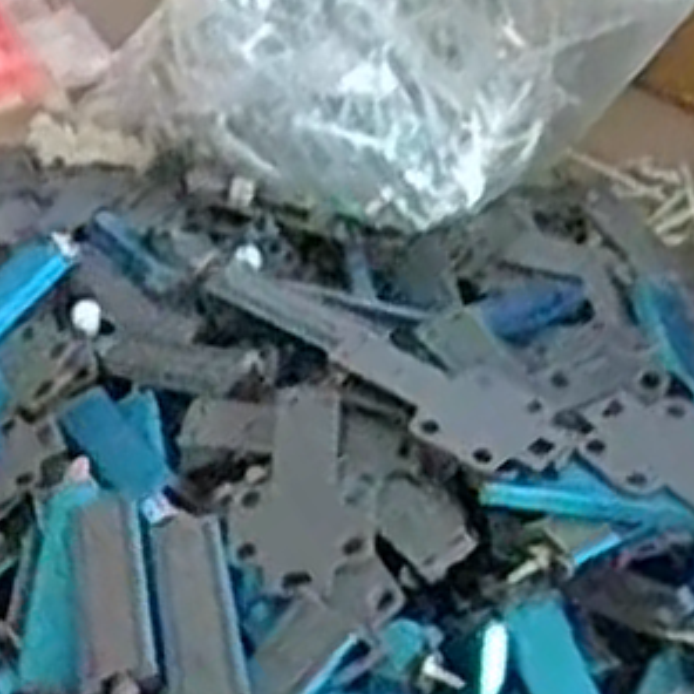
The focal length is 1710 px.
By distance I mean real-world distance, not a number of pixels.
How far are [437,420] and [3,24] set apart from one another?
403 mm

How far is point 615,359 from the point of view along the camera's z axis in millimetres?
572

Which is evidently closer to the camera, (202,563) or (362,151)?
(202,563)

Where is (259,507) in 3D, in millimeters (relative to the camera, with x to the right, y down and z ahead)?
(-26, 48, 511)

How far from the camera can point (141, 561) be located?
1.628ft

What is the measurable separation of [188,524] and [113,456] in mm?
61

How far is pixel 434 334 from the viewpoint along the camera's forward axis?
57.2 centimetres

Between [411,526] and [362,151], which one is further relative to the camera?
[362,151]

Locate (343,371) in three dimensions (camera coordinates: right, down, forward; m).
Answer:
(-0.001, 0.008, 0.538)

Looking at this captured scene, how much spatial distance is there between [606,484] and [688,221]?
241 mm

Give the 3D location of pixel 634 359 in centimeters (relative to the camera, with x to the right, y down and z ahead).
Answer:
(9.5, 0.5, 57.3)

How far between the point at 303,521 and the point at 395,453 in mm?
39

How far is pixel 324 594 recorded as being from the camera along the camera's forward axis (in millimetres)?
484

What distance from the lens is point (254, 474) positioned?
0.521 meters

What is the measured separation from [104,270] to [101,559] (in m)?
0.172

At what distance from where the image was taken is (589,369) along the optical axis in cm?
56.7

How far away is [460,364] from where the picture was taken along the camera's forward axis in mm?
556

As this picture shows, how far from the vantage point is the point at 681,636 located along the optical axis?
49.9cm

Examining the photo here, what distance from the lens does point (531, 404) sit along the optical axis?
0.538 m

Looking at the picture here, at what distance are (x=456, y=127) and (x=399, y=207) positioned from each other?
1.69 inches
